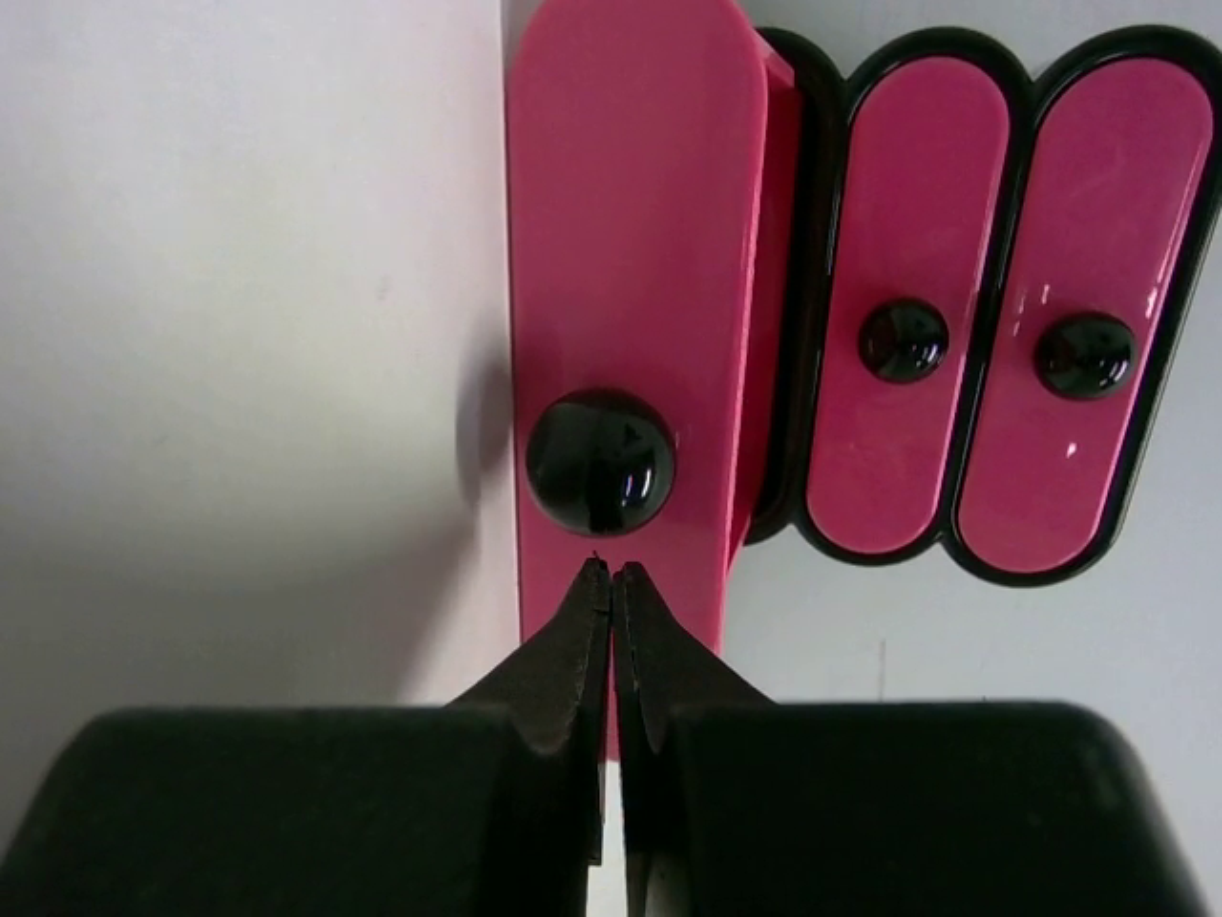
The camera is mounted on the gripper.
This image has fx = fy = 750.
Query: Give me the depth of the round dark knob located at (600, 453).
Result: Roughly 141 millimeters.
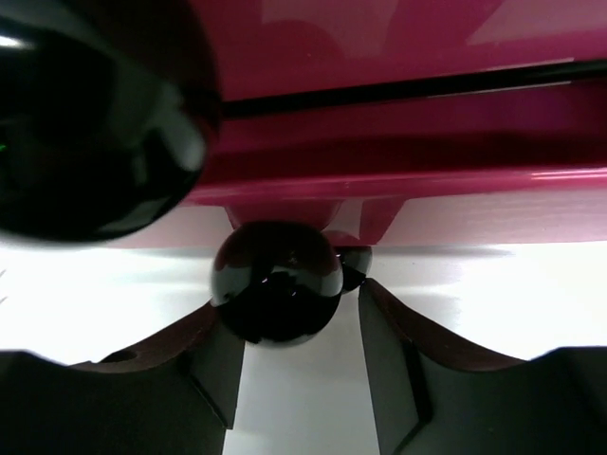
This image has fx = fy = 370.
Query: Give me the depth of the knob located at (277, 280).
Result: Roughly 76 millimeters.
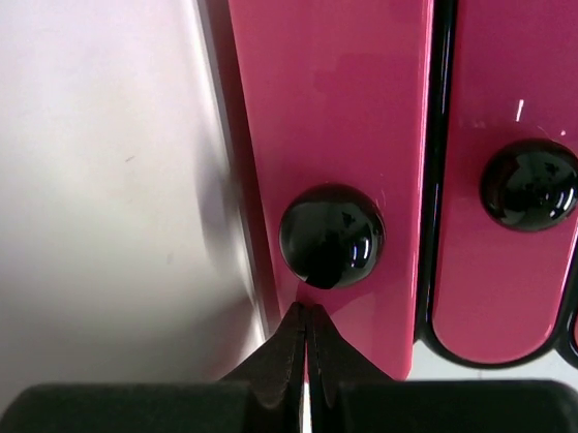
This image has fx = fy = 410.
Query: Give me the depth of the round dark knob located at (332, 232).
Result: Roughly 112 millimeters.
